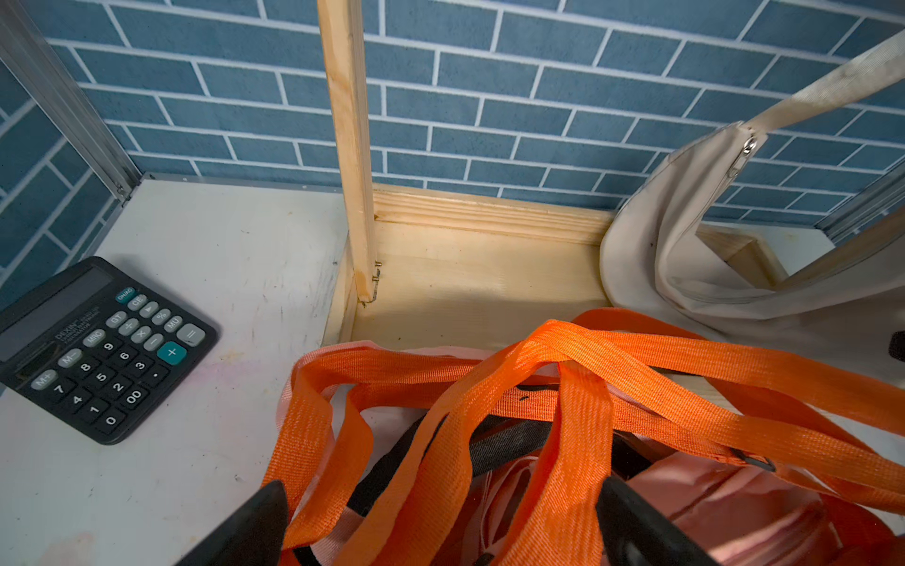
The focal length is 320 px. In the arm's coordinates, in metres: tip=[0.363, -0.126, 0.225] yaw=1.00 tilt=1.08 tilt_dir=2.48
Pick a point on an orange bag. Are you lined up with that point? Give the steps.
Orange bag: pixel (608, 348)
Spot straight below the gripper: (421, 501)
Gap right in the picture: about 0.132 m
Gap up in the picture: about 0.090 m
Picture right, in the arm's axes = (cos(yaw), sin(yaw)) = (cos(1.00), sin(1.00)) = (0.540, 0.841)
Picture up, in the arm's axes = (-sin(yaw), cos(yaw)) = (-0.841, 0.540)
Move = gap right * picture right + gap up * picture up = 0.132 * (0.540, 0.841) + 0.090 * (-0.841, 0.540) = (-0.004, 0.160) m
Goal = tip + move = (0.363, -0.126) + (-0.004, 0.160) = (0.359, 0.034) m
Distance to move = sqrt((-0.004)^2 + 0.160^2) = 0.160 m
Lined up (within 0.02 m)? 0.160 >= 0.02, so no
